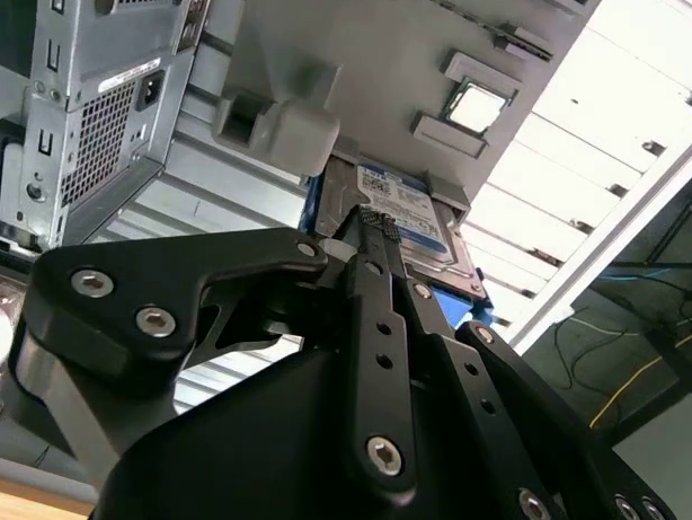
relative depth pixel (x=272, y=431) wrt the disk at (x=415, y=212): -9 inches.
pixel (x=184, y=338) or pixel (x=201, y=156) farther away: Pixel (x=201, y=156).
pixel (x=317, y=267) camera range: 4 inches.
